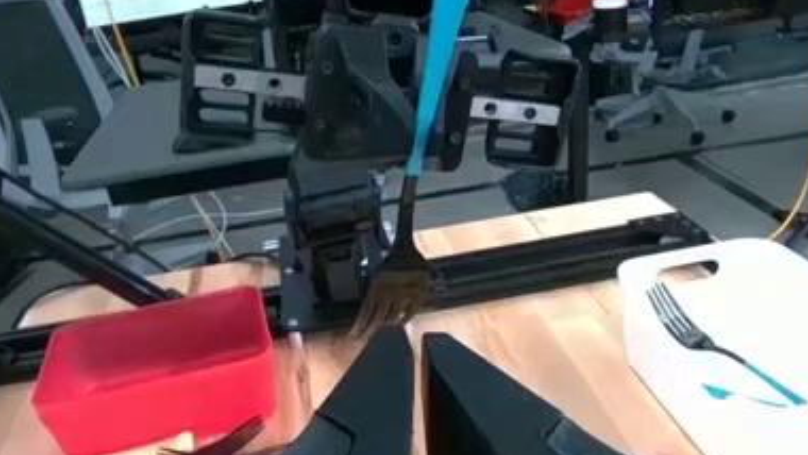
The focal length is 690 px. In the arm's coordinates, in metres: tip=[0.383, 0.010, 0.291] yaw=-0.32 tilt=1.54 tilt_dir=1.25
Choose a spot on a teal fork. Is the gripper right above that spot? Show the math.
Teal fork: at (439, 47)
Spot straight below the gripper: below the image
Gap right in the image ~ 0.017 m
Gap up in the image ~ 0.138 m
Image right, in the arm's axes = (cos(yaw), sin(yaw)) = (cos(-0.32), sin(-0.32)) = (0.949, -0.315)
Image up, in the arm's axes = (-sin(yaw), cos(yaw)) = (0.315, 0.949)
Move = gap right * image right + gap up * image up = 0.017 * (0.949, -0.315) + 0.138 * (0.315, 0.949) = (0.060, 0.126) m
Goal = tip + move = (0.383, 0.010) + (0.060, 0.126) = (0.443, 0.136) m
Length of the move = sqrt(0.060**2 + 0.126**2) = 0.140 m
Lined up (within 0.02 m)? 0.140 >= 0.02, so no
